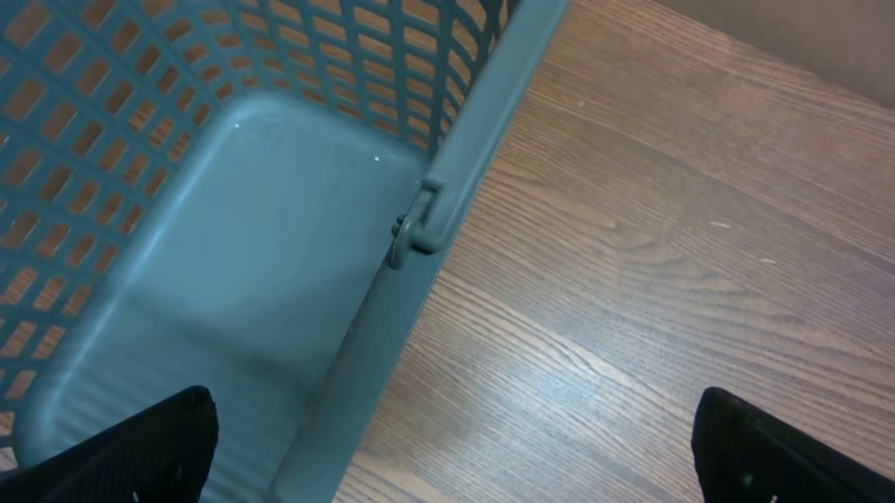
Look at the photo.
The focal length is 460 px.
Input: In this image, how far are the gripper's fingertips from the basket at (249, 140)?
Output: about 39.7cm
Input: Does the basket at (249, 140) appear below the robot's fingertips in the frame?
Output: no
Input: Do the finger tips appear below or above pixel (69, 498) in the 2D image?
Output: above
